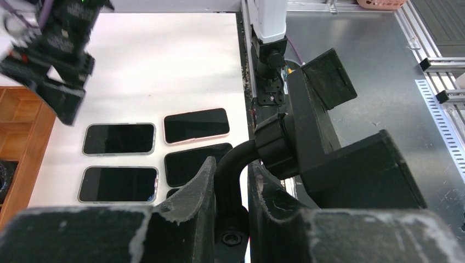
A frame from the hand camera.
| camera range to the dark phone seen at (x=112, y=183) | 0.482 meters. |
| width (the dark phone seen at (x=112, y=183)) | 0.070 meters. |
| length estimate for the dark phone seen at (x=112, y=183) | 0.150 meters. |
